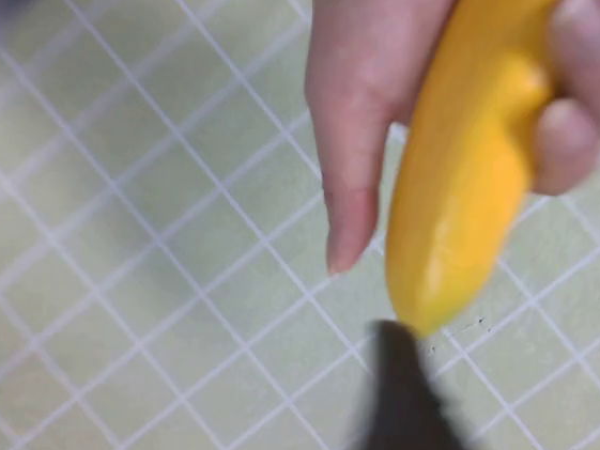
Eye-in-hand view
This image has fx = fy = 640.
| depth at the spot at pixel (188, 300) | 379mm. |
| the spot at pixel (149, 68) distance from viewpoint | 383mm. |
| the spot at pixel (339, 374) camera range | 369mm. |
